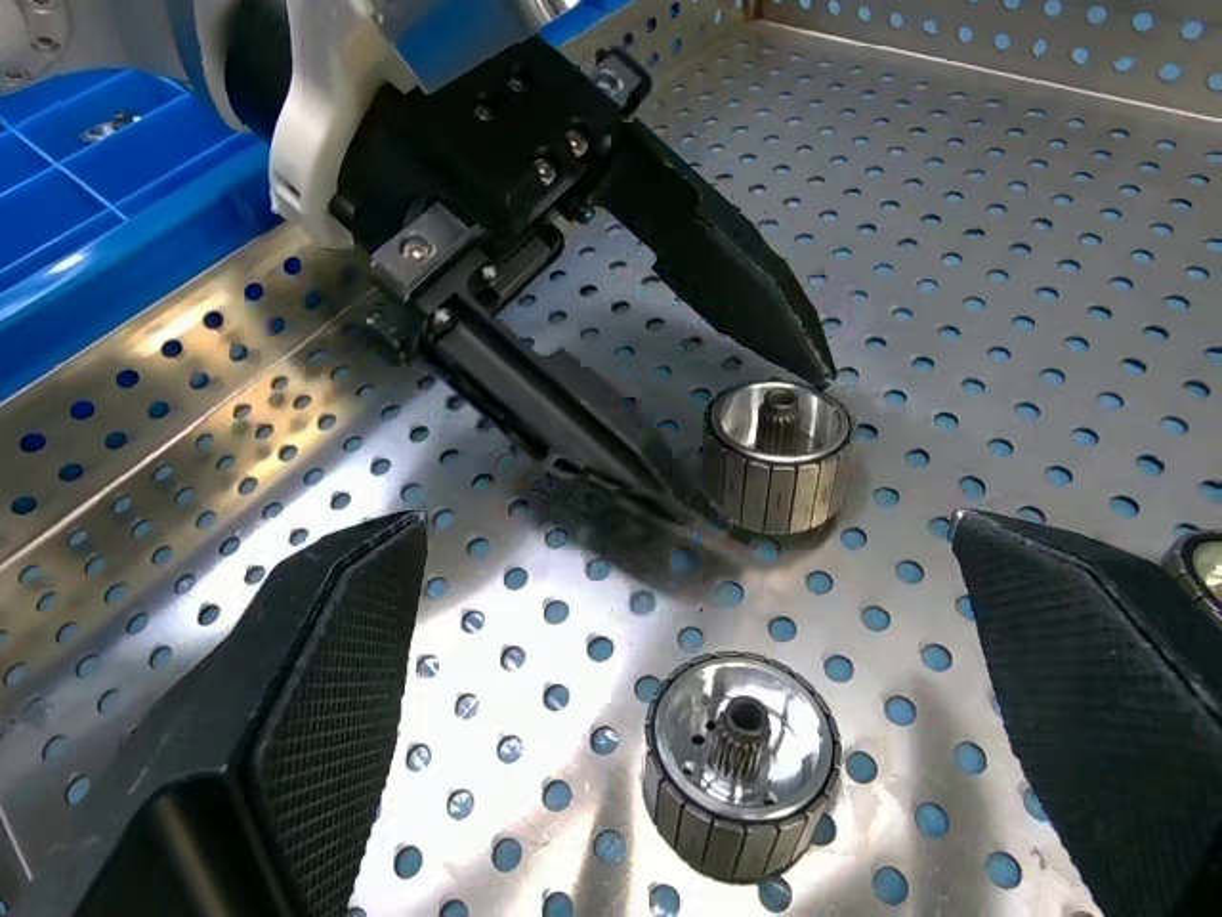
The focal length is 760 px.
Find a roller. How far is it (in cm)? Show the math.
Pixel: (743, 763)
Edge pixels: (696, 870), (774, 661)
Apparent size = sqrt((774 - 696)^2 + (870 - 661)^2) = 223 px
Real size: about 4.3 cm
Distance = focal length * real size / apparent size = 760 * 4.3 / 223 = 14.7 cm
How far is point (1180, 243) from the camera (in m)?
0.23
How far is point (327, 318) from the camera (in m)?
0.27
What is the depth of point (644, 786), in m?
0.16
